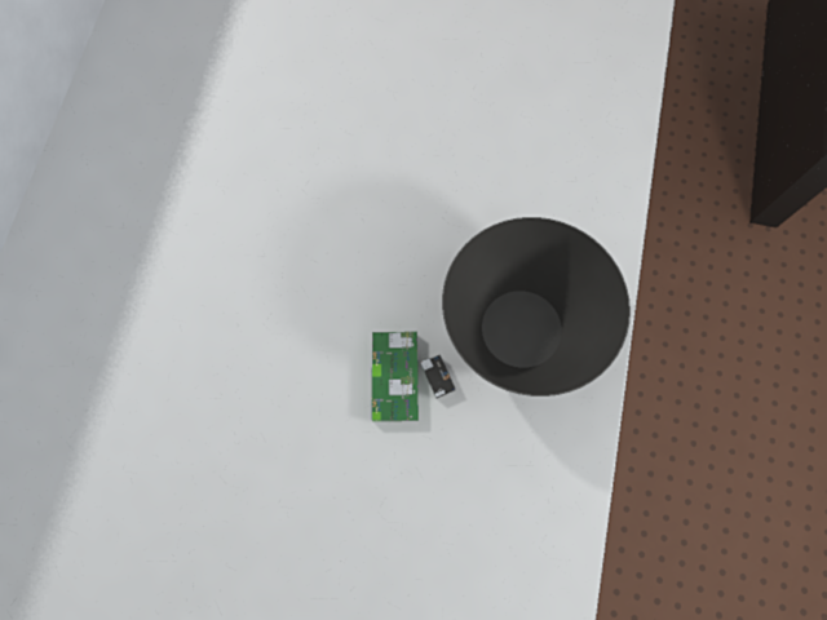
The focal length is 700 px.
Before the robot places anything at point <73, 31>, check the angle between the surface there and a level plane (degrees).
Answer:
90 deg.
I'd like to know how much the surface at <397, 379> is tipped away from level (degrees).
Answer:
0 deg.
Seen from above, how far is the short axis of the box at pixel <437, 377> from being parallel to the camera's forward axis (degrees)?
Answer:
67 deg.
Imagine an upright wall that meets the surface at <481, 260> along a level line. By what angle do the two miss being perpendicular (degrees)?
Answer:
64 deg.
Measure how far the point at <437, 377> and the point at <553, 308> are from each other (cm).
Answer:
21.3 centimeters.
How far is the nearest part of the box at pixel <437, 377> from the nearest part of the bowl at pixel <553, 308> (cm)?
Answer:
4.9 centimeters.
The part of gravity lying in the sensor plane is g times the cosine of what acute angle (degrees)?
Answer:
73 deg.
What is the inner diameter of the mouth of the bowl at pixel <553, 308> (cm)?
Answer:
24.9 centimeters.
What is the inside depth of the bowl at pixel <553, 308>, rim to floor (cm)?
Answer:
12.9 centimeters.
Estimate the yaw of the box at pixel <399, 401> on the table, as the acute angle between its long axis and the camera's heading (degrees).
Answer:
1 deg.
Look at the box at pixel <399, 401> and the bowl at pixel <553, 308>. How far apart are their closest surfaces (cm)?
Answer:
7.2 centimeters.
